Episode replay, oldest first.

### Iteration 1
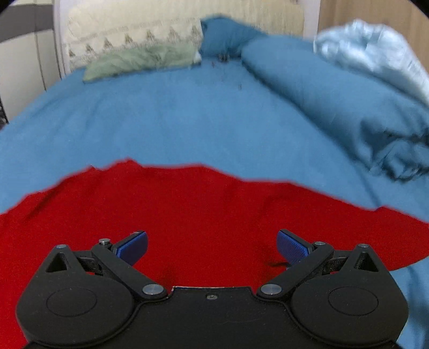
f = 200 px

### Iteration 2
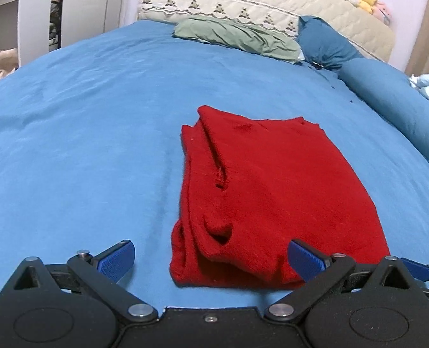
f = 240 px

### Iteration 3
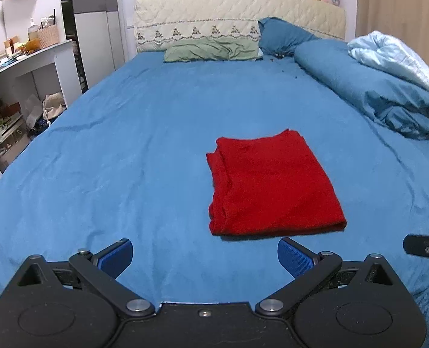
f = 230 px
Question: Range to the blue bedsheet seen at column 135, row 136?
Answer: 55.4 centimetres

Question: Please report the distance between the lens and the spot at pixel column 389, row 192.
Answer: 38.9 centimetres

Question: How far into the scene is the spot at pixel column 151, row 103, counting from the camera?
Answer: 73.3 centimetres

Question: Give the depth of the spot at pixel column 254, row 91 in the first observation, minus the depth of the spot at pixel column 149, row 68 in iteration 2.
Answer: 11.6 centimetres

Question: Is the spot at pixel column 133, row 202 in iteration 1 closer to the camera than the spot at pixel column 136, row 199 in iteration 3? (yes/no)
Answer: yes

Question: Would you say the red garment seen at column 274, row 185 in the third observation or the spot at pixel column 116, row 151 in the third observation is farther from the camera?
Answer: the spot at pixel column 116, row 151 in the third observation

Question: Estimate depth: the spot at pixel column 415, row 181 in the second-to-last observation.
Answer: 39.2 centimetres

